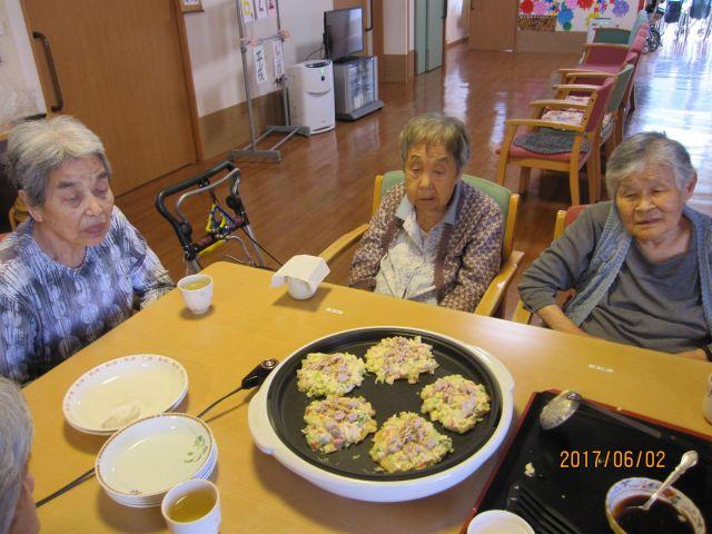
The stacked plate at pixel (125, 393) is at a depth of 4.9 ft.
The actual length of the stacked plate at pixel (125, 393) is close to 0.8 ft.
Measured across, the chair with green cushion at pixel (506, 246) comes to 1.5 ft.
